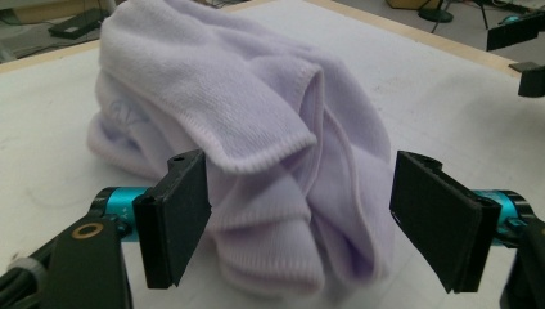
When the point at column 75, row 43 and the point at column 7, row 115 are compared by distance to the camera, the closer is the point at column 7, row 115.
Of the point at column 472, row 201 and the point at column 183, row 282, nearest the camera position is the point at column 472, row 201.
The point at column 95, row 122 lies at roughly 20 centimeters from the camera.
